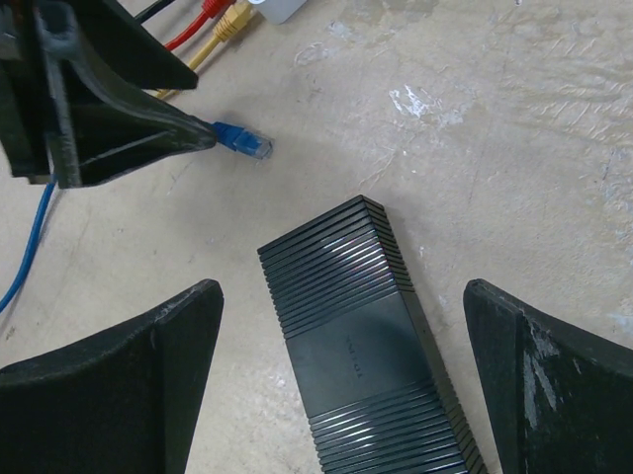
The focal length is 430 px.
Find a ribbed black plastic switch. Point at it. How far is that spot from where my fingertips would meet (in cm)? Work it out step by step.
Where the fingertips would meet: at (341, 319), depth ≈ 14.8 cm
Ribbed black plastic switch: at (390, 427), depth ≈ 18.3 cm
Forward = object depth − fingertip depth = 18.3 − 14.8 = 3.5 cm
Right of the fingertips ≈ 2.0 cm
Down from the fingertips ≈ 5.3 cm
Total distance = √(forward² + right² + down²) = √(3.5² + 2.0² + 5.3²) = 6.7 cm
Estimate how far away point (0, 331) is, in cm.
36.6
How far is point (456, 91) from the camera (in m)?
0.22
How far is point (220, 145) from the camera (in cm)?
28.7
